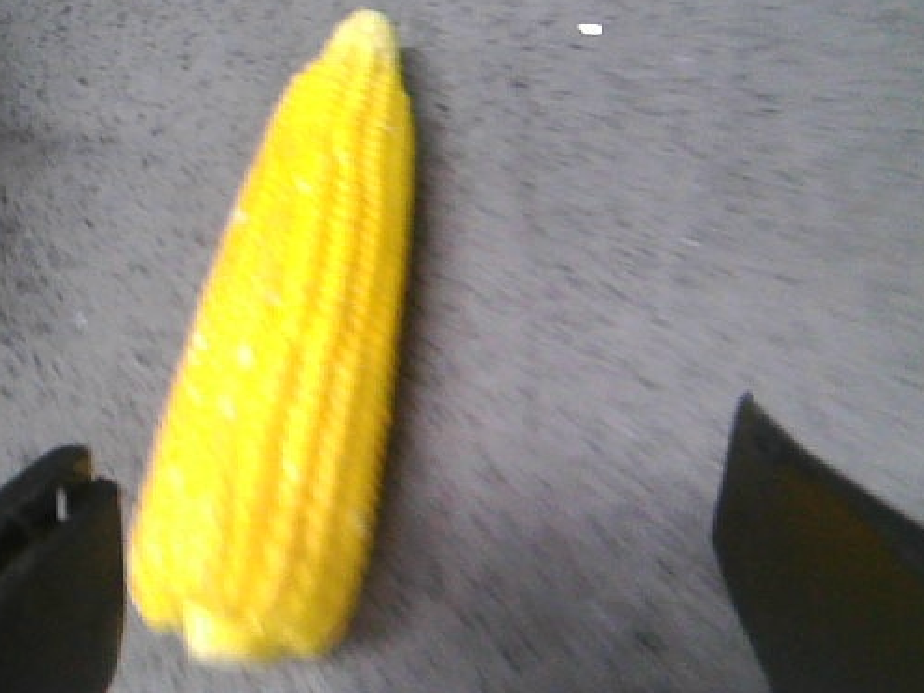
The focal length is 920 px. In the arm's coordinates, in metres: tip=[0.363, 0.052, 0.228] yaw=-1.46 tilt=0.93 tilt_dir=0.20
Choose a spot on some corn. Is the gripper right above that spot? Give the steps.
Corn: pixel (254, 526)
Where the gripper would land: (482, 660)
Error right in the picture ~ -0.042 m
Error up in the picture ~ 0.020 m
Picture right, in the arm's axes = (cos(yaw), sin(yaw)) = (cos(-1.46), sin(-1.46)) = (0.111, -0.994)
Picture up, in the arm's axes = (-sin(yaw), cos(yaw)) = (0.994, 0.111)
Move = error right * picture right + error up * picture up = -0.042 * (0.111, -0.994) + 0.020 * (0.994, 0.111) = (0.015, 0.044) m
Goal = tip + move = (0.363, 0.052) + (0.015, 0.044) = (0.378, 0.096) m
Distance to move = sqrt(0.015**2 + 0.044**2) = 0.046 m
Lined up (within 0.02 m)? 0.046 >= 0.02, so no
